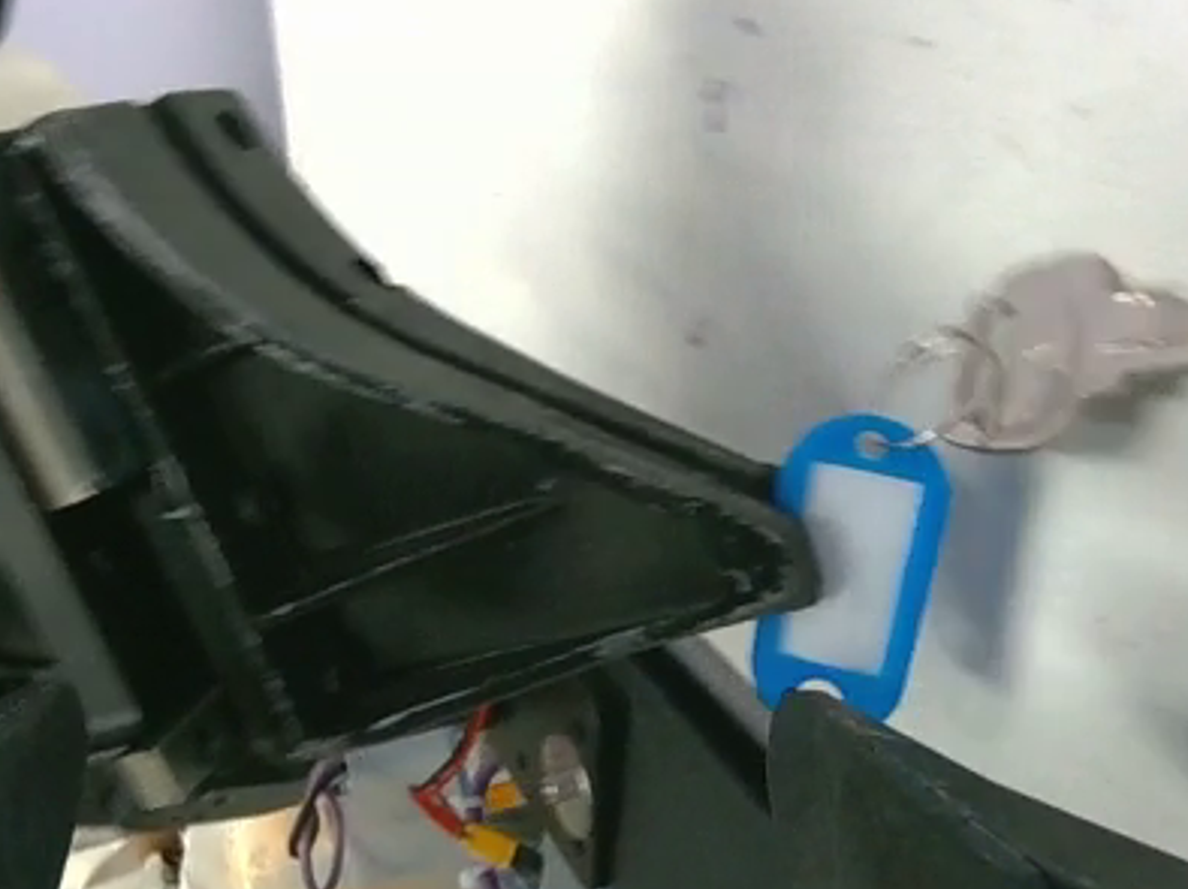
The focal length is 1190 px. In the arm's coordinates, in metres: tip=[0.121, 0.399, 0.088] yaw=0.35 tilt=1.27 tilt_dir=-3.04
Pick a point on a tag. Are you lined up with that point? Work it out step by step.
Tag: at (863, 568)
Going straight down, the gripper lands at: (891, 608)
Gap right in the picture ≈ -0.003 m
Gap up in the picture ≈ 0.005 m
Picture right, in the arm's axes = (cos(yaw), sin(yaw)) = (cos(0.35), sin(0.35)) = (0.939, 0.343)
Picture up, in the arm's axes = (-sin(yaw), cos(yaw)) = (-0.343, 0.939)
Move = gap right × picture right + gap up × picture up = -0.003 × (0.939, 0.343) + 0.005 × (-0.343, 0.939) = (-0.005, 0.004) m
Goal = tip + move = (0.121, 0.399) + (-0.005, 0.004) = (0.116, 0.403) m
Distance to move = √((-0.005)² + 0.004²) = 0.006 m
Lined up (within 0.02 m)? 0.006 < 0.02, so yes
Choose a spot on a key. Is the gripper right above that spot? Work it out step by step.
Key: at (1183, 332)
Going straight down, the gripper lands at: (891, 608)
Gap right in the picture ≈ 0.015 m
Gap up in the picture ≈ 0.046 m
Picture right, in the arm's axes = (cos(yaw), sin(yaw)) = (cos(0.35), sin(0.35)) = (0.939, 0.343)
Picture up, in the arm's axes = (-sin(yaw), cos(yaw)) = (-0.343, 0.939)
Move = gap right × picture right + gap up × picture up = 0.015 × (0.939, 0.343) + 0.046 × (-0.343, 0.939) = (-0.002, 0.048) m
Goal = tip + move = (0.121, 0.399) + (-0.002, 0.048) = (0.119, 0.447) m
Distance to move = √((-0.002)² + 0.048²) = 0.048 m
Lined up (within 0.02 m)? 0.048 ≥ 0.02, so no
